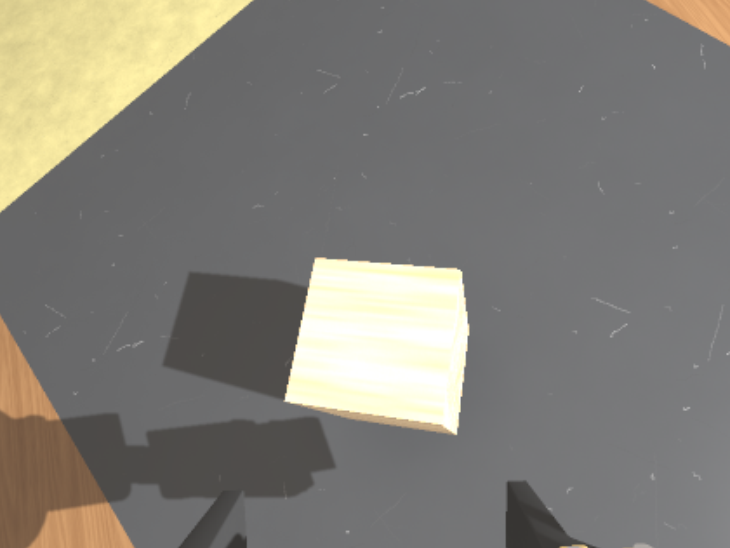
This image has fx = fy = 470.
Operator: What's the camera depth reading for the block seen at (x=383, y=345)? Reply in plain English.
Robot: The depth is 0.153 m.
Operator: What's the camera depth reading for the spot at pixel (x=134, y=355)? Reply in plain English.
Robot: The depth is 0.269 m.
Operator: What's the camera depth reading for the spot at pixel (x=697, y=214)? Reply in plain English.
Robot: The depth is 0.222 m.
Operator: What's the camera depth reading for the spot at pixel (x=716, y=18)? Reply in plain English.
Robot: The depth is 0.258 m.
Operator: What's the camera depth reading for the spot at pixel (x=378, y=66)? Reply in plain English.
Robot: The depth is 0.301 m.
